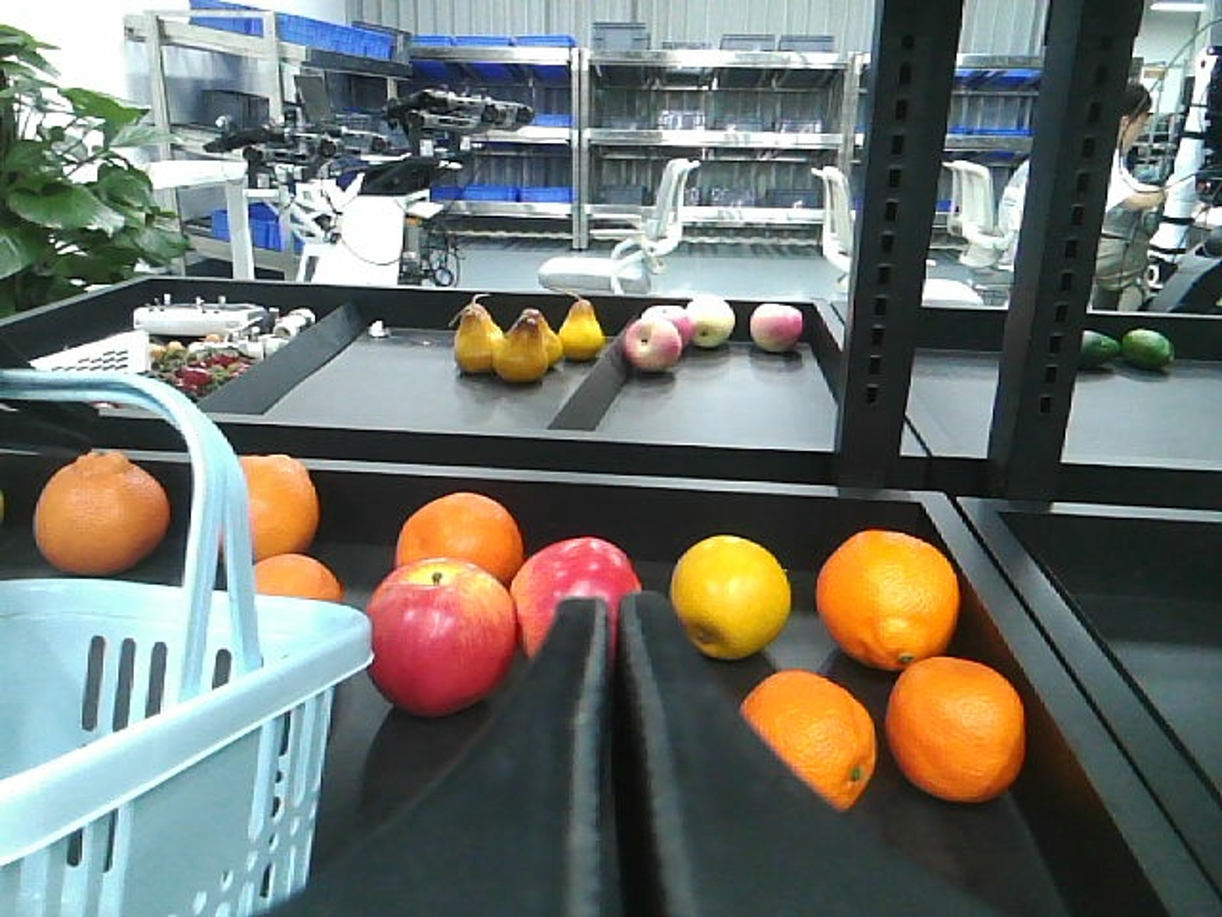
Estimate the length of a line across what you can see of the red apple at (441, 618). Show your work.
Real size ≈ 9.5 cm
Endpoints: (440, 558), (445, 713)
Size in pixels = √((445 − 440)² + (713 − 558)²) = 155 px
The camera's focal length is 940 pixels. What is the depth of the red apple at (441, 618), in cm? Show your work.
Distance from the camera = focal length × real size ÷ size in pixels = 940 × 9.5 ÷ 155 = 57.6 cm
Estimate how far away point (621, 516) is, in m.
0.799
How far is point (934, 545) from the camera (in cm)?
72.4
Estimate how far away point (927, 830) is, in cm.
50.5
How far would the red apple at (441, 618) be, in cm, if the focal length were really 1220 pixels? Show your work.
Distance from the camera = focal length × real size ÷ size in pixels = 1220 × 9.5 ÷ 155 = 74.8 cm
